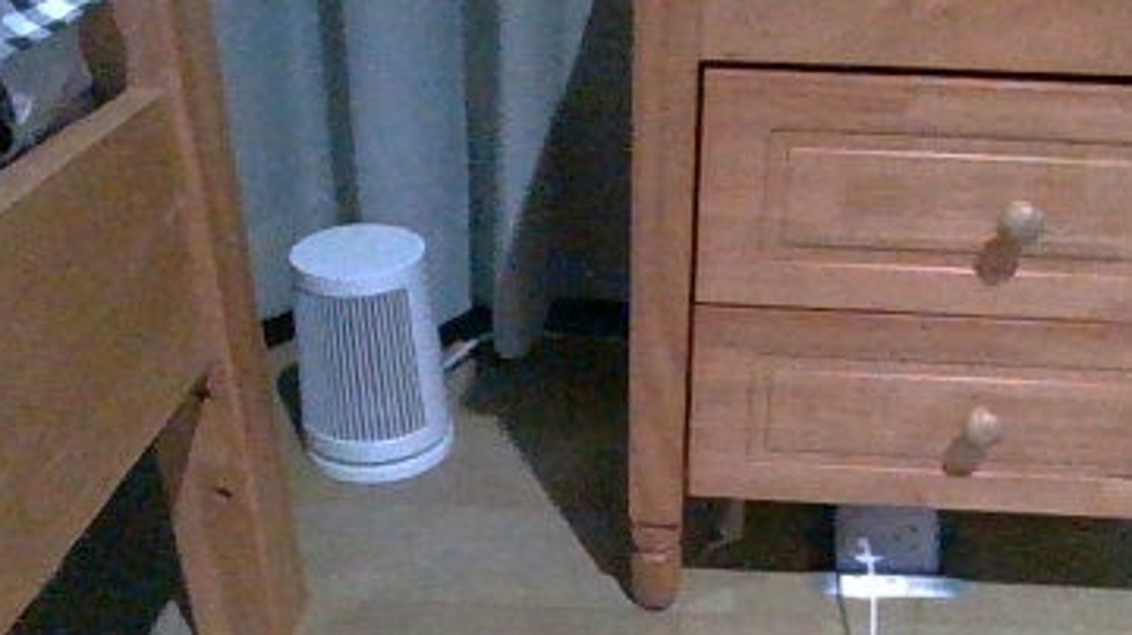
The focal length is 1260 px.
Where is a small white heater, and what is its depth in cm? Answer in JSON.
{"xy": [366, 347], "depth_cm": 101.9}
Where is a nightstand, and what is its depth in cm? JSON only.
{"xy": [1020, 209], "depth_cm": 73.8}
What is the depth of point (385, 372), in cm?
103.4
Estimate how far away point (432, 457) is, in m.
1.081
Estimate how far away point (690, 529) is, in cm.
102.0
